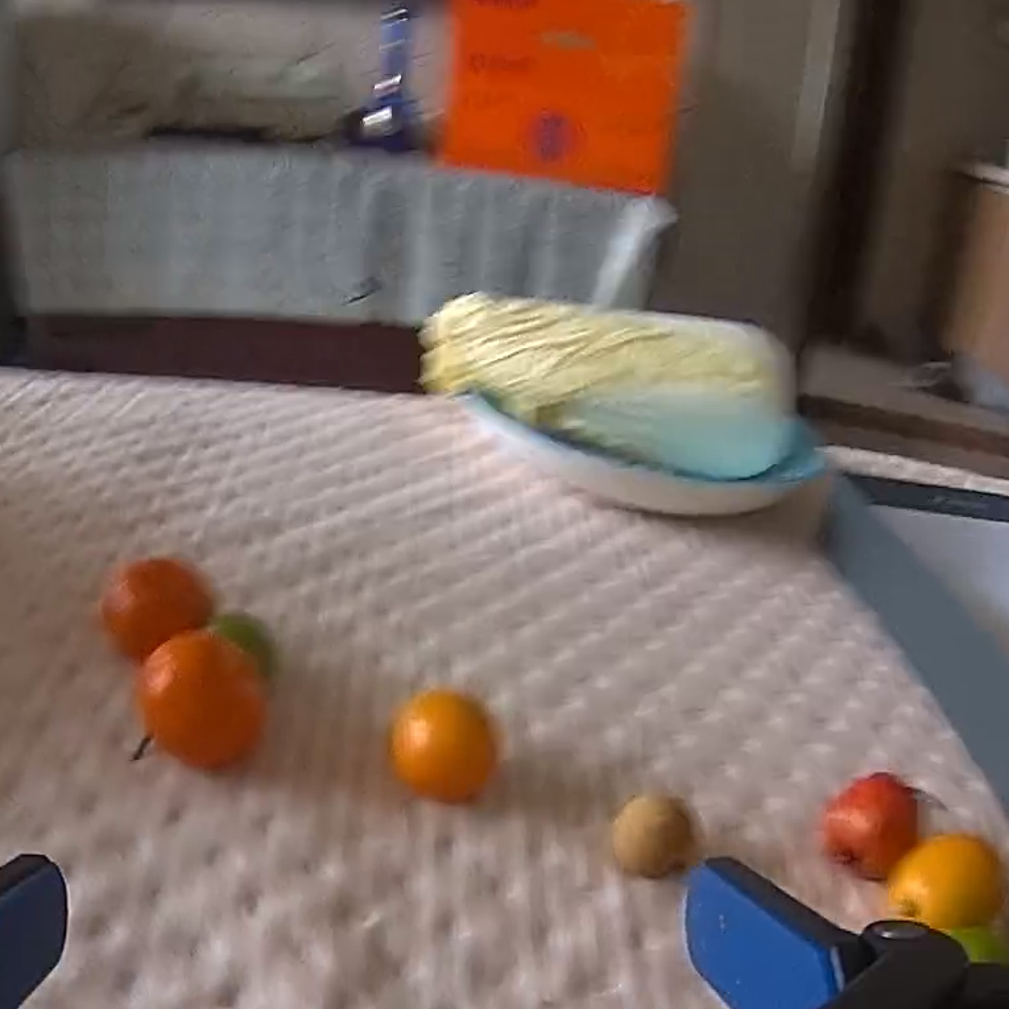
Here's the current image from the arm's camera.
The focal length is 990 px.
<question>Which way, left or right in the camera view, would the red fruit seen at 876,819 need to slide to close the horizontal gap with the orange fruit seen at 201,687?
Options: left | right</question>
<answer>left</answer>
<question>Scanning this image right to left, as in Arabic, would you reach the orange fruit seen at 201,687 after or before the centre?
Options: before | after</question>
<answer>after</answer>
